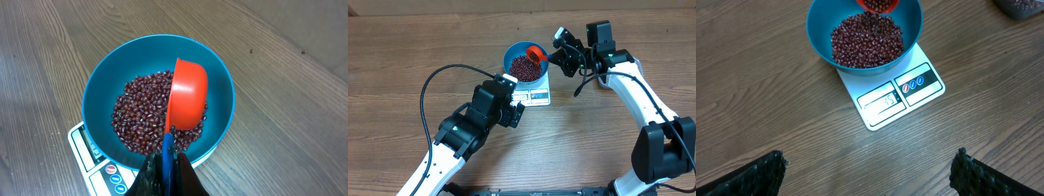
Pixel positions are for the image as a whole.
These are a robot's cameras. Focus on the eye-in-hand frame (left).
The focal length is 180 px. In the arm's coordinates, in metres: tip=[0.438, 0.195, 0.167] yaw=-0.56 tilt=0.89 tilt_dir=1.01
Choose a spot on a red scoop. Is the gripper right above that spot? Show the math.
Red scoop: at (187, 93)
Where the gripper would land: (172, 162)
Error right in the image ≈ 0.011 m
Error up in the image ≈ 0.049 m
Image right, in the arm's axes = (cos(yaw), sin(yaw)) = (cos(-0.56), sin(-0.56)) = (0.847, -0.531)
Image up, in the arm's axes = (-sin(yaw), cos(yaw)) = (0.531, 0.847)
Move = error right × image right + error up × image up = 0.011 × (0.847, -0.531) + 0.049 × (0.531, 0.847) = (0.035, 0.036) m
New position = tip + move = (0.438, 0.195) + (0.035, 0.036) = (0.473, 0.231) m
Distance to move = √(0.035² + 0.036²) = 0.050 m
Lined up (within 0.02 m)? 0.050 ≥ 0.02, so no
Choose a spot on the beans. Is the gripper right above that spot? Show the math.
Beans: at (136, 118)
Where the gripper would land: (172, 162)
Error right in the image ≈ -0.048 m
Error up in the image ≈ 0.068 m
Image right, in the arm's axes = (cos(yaw), sin(yaw)) = (cos(-0.56), sin(-0.56)) = (0.847, -0.531)
Image up, in the arm's axes = (-sin(yaw), cos(yaw)) = (0.531, 0.847)
Move = error right × image right + error up × image up = -0.048 × (0.847, -0.531) + 0.068 × (0.531, 0.847) = (-0.005, 0.083) m
New position = tip + move = (0.438, 0.195) + (-0.005, 0.083) = (0.433, 0.278) m
Distance to move = √((-0.005)² + 0.083²) = 0.083 m
Lined up (within 0.02 m)? 0.083 ≥ 0.02, so no
